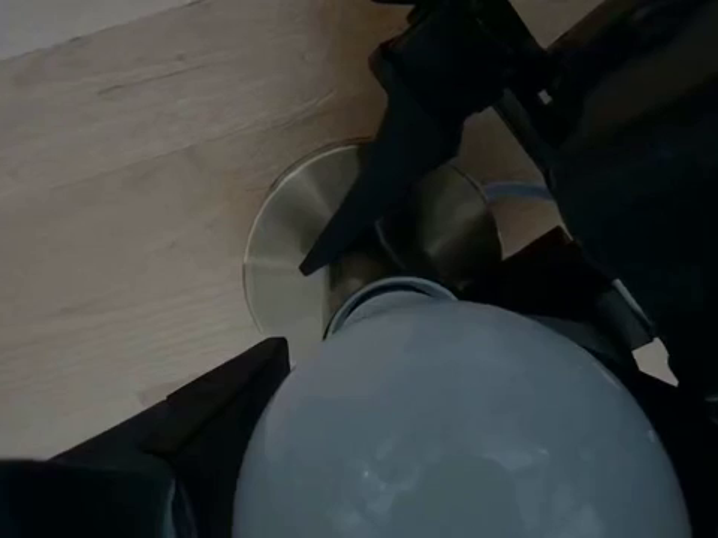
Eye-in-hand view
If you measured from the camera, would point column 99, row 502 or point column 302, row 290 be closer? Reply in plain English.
That's point column 99, row 502.

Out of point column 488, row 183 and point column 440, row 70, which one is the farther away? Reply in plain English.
That's point column 488, row 183.

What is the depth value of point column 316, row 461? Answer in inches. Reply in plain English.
Maybe 2.4in.

